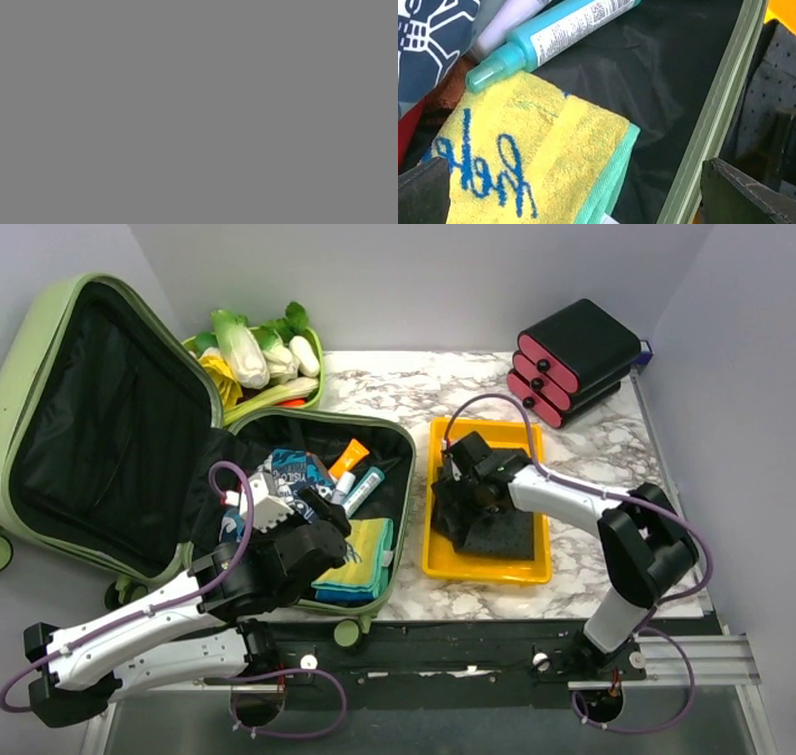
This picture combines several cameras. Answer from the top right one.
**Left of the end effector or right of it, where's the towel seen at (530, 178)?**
Left

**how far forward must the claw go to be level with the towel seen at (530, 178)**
About 7.7 centimeters

